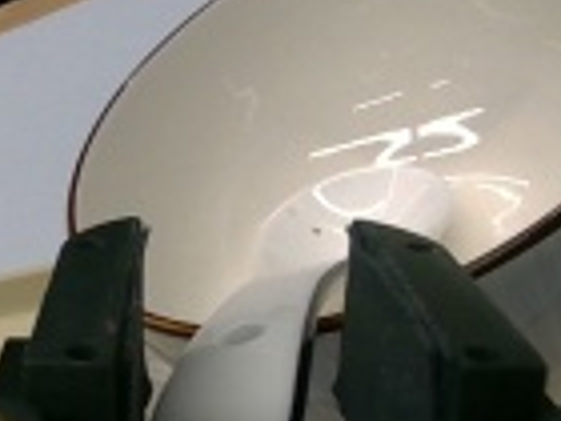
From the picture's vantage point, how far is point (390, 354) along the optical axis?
3.44 inches

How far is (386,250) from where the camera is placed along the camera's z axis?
0.097 m

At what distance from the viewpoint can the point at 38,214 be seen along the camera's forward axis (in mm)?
322

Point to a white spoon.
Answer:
(246, 370)

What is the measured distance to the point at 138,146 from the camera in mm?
187

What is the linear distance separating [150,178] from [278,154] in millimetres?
33

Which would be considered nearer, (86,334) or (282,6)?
(86,334)

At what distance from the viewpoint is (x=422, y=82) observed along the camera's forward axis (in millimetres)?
202

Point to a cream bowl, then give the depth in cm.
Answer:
(446, 82), 20.0 cm

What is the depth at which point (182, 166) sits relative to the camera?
19.3 cm

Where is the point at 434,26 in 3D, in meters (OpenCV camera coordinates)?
(0.033, -0.040, 0.198)

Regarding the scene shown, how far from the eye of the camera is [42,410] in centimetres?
7.3

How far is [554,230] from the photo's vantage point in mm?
116

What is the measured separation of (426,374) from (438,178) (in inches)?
4.93

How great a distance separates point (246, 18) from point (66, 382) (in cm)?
14.3

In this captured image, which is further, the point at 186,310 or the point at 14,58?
the point at 14,58

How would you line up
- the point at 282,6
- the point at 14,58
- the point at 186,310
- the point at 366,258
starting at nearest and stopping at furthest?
the point at 366,258 < the point at 186,310 < the point at 282,6 < the point at 14,58

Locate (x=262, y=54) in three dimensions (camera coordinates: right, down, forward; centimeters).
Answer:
(-0.5, -3.6, 20.3)
